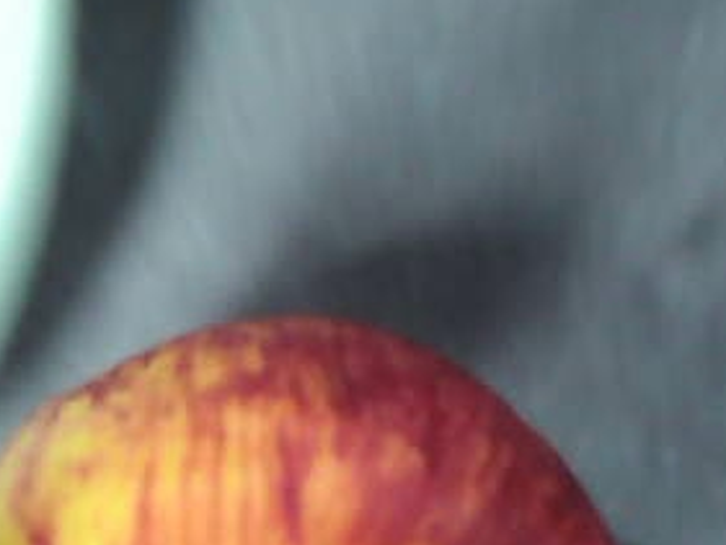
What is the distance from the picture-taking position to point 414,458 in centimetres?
9.0

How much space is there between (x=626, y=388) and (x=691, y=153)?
0.034 m

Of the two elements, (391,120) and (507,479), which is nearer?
(507,479)

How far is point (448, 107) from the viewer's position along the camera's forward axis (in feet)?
0.544

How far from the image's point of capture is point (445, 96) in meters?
0.166

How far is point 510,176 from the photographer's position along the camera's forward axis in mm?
166

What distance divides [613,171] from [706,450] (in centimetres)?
4.2

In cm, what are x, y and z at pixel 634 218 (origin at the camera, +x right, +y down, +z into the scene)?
(3.8, -0.7, 16.7)

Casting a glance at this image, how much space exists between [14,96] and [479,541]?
8.9 centimetres

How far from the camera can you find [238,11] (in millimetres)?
165

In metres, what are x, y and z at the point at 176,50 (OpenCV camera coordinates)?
(-0.026, -0.031, 0.166)

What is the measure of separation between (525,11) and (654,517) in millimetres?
74

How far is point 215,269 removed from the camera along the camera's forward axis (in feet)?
0.551

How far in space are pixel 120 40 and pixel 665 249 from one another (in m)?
0.082

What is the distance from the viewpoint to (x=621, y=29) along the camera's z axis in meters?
0.165

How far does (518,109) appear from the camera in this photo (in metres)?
0.166

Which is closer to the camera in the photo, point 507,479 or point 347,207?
point 507,479

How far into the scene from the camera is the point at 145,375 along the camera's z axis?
96 millimetres

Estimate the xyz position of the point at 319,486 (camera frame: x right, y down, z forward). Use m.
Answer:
(-0.003, 0.016, 0.087)

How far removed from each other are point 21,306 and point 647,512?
0.096 metres

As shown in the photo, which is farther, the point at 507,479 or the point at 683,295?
the point at 683,295
